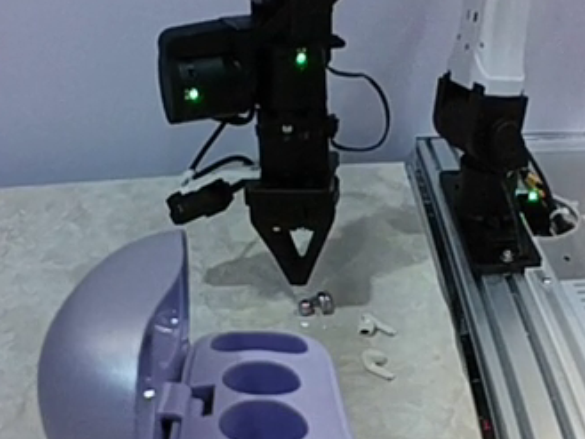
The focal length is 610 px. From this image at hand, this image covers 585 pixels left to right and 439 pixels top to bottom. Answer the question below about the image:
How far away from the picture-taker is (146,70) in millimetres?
769

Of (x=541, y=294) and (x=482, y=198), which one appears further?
(x=482, y=198)

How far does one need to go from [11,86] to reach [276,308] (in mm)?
542

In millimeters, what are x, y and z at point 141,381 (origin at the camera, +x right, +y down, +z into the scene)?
(-18, 20, 71)

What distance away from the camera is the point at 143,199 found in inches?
28.49

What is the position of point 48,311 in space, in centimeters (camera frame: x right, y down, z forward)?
(-23.0, 9.0, 53.9)

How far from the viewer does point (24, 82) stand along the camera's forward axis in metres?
0.786

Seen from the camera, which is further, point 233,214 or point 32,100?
point 32,100

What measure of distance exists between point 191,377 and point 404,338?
0.409 m

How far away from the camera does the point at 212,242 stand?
2.046 ft

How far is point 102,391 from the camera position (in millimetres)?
69

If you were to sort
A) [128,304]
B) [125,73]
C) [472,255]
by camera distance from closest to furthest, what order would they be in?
1. [128,304]
2. [472,255]
3. [125,73]

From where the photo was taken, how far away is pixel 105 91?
0.788 meters

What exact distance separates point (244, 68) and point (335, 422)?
36.5 centimetres

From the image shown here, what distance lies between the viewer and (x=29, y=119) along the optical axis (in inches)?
32.02

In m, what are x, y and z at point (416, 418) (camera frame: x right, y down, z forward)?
(0.088, 0.139, 0.404)

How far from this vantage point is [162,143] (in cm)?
82.3

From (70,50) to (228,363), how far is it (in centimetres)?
76.8

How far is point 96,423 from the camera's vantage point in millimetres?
68

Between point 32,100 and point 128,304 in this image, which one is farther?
point 32,100

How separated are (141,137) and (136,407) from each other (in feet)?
2.586

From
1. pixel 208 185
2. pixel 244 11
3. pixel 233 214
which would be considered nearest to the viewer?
pixel 208 185

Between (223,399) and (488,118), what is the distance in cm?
48.4
